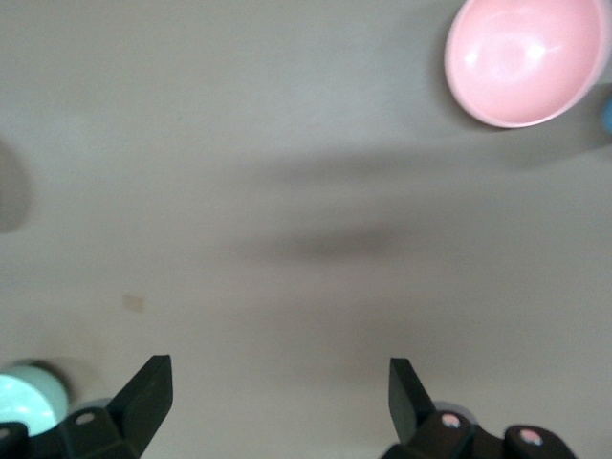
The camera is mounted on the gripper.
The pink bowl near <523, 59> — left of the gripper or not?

Nope.

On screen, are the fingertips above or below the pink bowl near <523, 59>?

Below.

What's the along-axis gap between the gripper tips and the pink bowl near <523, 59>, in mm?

234 mm.

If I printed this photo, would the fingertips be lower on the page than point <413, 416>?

Nope.

